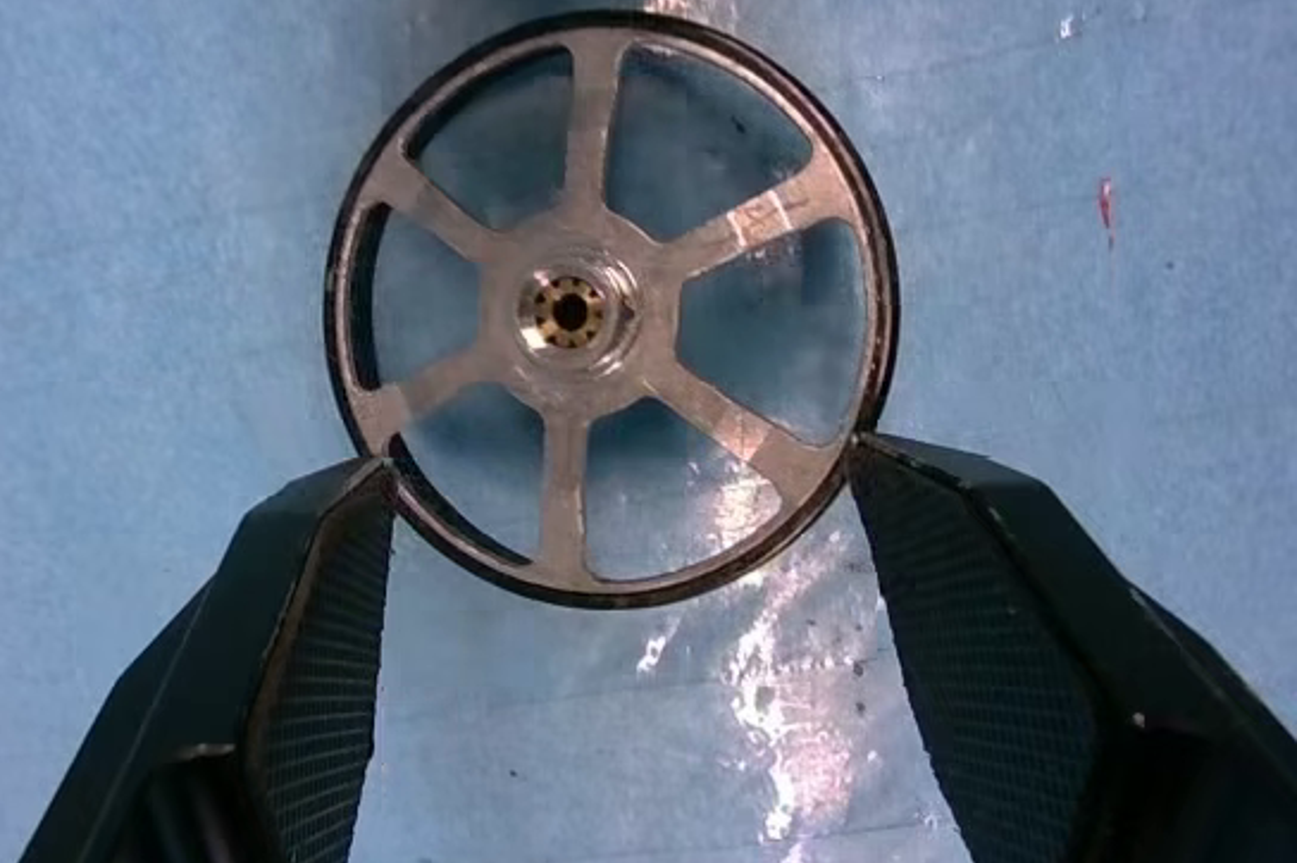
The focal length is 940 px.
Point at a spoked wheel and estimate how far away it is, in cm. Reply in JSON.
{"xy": [578, 313], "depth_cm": 13.5}
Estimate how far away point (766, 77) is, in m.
0.140
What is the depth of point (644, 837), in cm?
18.3
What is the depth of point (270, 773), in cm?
6.5
